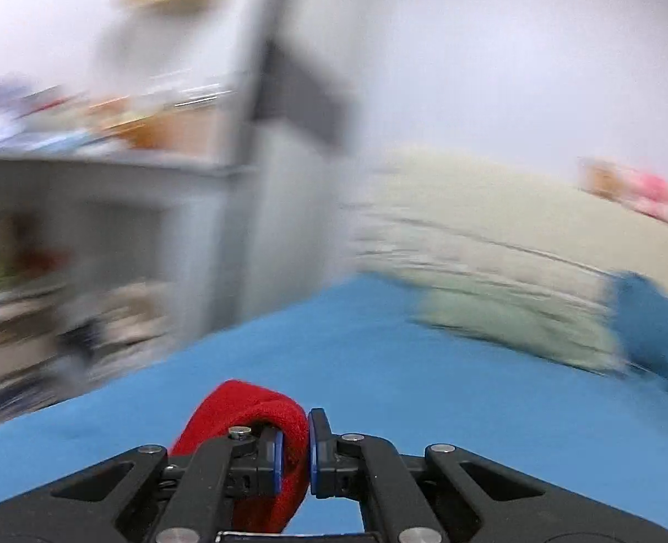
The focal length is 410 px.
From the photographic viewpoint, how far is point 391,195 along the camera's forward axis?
153.1 centimetres

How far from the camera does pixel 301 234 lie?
1.48 metres

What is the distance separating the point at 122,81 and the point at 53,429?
0.97m

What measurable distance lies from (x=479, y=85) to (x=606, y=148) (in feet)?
1.98

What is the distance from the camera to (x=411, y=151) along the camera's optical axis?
5.019 feet

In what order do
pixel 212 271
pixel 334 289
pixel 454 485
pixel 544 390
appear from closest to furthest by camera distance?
pixel 454 485 < pixel 544 390 < pixel 212 271 < pixel 334 289

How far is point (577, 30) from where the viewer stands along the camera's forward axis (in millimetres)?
1396

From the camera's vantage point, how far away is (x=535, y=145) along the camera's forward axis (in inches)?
58.20

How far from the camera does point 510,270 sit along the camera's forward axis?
54.28 inches

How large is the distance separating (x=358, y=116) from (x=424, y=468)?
5.931ft

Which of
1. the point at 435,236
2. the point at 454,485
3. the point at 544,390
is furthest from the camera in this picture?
the point at 435,236

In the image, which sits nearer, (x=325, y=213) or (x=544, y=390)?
(x=544, y=390)

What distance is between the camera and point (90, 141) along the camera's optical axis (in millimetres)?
701

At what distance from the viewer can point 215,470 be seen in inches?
3.19

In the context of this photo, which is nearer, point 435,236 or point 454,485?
point 454,485

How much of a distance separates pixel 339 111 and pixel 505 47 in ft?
2.73

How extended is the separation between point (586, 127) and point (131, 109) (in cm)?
166.0

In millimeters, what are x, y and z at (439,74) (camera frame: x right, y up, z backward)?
(473, 882, -1622)

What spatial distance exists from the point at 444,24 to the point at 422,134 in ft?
1.96

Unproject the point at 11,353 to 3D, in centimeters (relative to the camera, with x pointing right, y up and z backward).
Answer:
(-70.0, -15.4, -67.0)

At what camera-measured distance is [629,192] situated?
1289 millimetres

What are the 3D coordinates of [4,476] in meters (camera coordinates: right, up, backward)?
(-0.267, -0.156, -0.216)
